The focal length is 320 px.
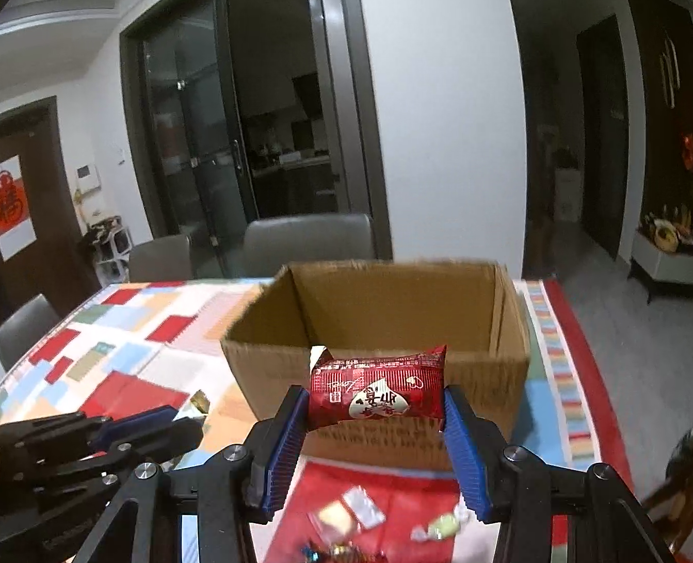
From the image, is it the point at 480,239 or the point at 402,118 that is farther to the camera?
the point at 480,239

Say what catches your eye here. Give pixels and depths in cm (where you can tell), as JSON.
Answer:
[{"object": "red snack packet", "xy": [376, 387], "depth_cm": 10.4}, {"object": "clear packet", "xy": [349, 511]}, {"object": "green candy", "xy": [441, 524], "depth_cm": 19.6}, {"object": "box", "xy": [379, 322], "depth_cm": 35.7}]

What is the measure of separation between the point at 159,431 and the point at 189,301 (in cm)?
63.5

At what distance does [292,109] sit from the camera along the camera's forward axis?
3419 millimetres

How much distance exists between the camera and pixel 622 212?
1793 mm

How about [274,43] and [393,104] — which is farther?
[274,43]

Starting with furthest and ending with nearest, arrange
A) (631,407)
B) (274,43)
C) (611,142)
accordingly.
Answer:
1. (274,43)
2. (611,142)
3. (631,407)

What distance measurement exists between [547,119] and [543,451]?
12.212 ft

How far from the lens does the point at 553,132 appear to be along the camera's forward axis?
2.681 meters

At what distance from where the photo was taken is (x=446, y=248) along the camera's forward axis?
4.435 feet

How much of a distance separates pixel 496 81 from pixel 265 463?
4.382ft

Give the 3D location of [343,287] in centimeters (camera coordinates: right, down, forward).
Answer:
(-0.3, 0.7, 34.9)

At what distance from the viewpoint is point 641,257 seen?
57.52 inches

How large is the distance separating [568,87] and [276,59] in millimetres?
3206

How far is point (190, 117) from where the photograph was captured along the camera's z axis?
1499 mm

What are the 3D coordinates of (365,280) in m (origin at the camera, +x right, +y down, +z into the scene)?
(0.020, -0.001, 0.337)

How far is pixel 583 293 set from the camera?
163.8 centimetres

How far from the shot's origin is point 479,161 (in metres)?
1.129
